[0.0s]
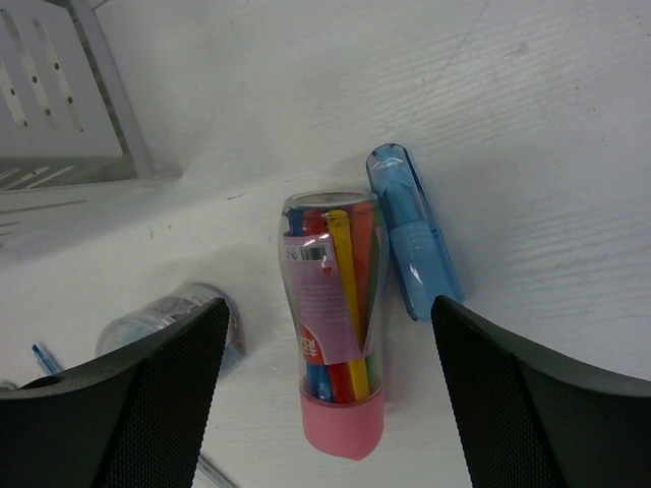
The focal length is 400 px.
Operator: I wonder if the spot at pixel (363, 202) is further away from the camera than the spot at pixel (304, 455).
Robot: No
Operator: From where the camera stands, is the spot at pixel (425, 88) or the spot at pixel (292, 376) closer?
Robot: The spot at pixel (425, 88)
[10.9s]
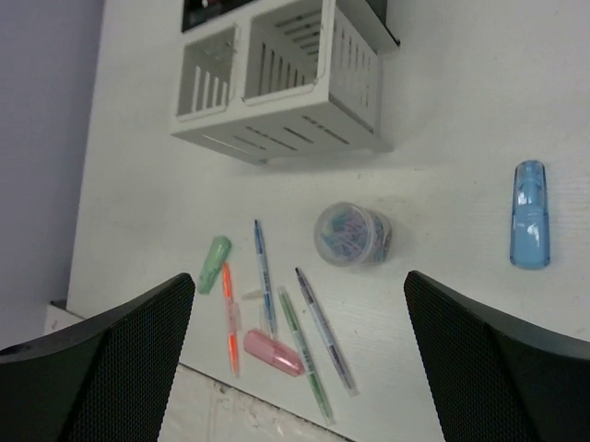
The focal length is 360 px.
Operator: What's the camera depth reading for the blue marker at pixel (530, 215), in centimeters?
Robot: 28.1 centimeters
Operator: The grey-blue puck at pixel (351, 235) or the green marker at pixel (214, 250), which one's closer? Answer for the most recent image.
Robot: The grey-blue puck
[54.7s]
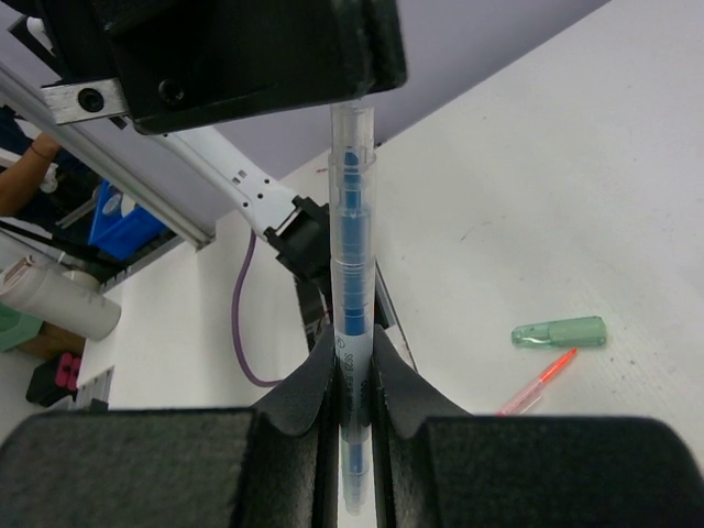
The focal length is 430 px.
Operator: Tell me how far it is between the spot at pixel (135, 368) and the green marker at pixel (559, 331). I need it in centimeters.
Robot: 65.6 centimeters
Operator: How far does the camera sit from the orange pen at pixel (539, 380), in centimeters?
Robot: 40.5 centimeters
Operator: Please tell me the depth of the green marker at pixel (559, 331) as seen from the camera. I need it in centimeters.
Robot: 41.4 centimeters
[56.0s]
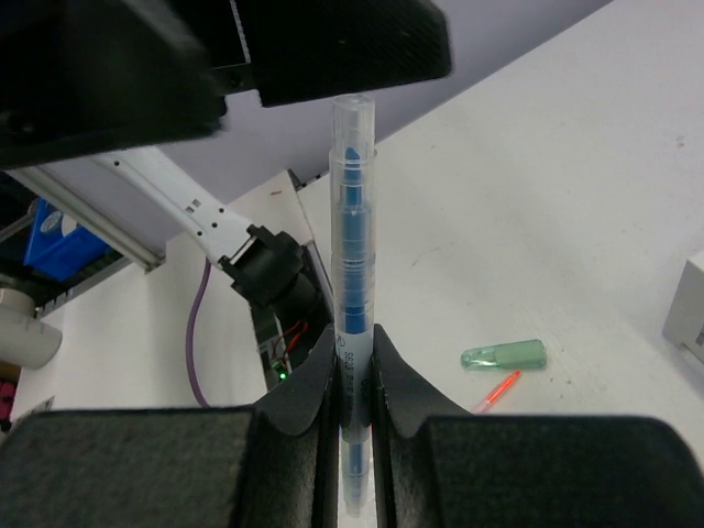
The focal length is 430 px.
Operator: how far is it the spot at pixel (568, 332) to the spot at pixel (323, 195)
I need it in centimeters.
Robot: 43.2 centimeters
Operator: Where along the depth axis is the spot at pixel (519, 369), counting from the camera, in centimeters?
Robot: 44.1 centimeters
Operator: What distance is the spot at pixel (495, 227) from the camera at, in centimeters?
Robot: 54.7 centimeters
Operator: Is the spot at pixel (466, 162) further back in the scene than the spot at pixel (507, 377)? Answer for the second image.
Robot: Yes
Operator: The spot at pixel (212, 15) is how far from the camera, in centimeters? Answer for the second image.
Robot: 34.3 centimeters
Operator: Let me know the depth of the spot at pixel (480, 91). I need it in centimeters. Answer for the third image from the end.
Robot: 32.2 centimeters
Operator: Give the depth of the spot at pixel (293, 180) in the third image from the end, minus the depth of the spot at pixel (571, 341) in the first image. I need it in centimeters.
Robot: 24.8 centimeters
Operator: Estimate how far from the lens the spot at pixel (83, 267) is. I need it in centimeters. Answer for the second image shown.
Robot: 70.8 centimeters
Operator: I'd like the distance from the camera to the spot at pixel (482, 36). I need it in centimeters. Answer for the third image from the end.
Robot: 32.5 centimeters
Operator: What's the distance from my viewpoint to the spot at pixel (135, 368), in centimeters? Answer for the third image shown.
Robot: 72.2 centimeters
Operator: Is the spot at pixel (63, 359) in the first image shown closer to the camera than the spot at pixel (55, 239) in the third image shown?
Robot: Yes
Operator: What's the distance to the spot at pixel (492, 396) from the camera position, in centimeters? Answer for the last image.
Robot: 43.3 centimeters
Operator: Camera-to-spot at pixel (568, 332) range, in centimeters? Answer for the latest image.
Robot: 44.2 centimeters
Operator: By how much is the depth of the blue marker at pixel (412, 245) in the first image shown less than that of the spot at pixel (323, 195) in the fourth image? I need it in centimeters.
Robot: 53.4 centimeters
